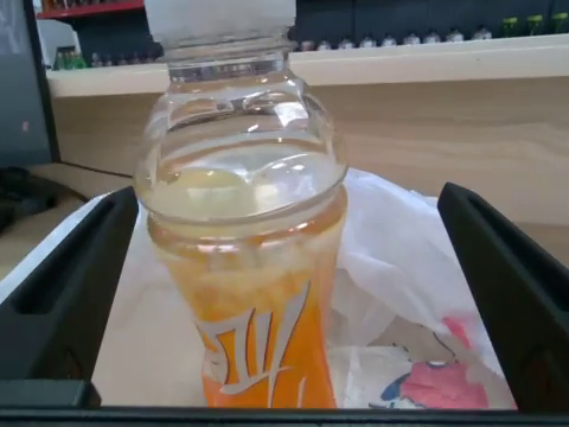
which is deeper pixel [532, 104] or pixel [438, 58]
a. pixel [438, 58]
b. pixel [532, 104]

b

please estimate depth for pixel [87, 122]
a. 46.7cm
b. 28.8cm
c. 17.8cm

a

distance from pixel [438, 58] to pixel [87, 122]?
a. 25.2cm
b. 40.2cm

b

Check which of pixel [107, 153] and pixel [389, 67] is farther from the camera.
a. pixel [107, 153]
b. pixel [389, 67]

a

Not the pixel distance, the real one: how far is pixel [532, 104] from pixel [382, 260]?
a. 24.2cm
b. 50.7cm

a

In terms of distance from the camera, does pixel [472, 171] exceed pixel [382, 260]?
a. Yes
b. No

a

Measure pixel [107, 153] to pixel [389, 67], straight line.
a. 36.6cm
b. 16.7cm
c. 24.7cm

a

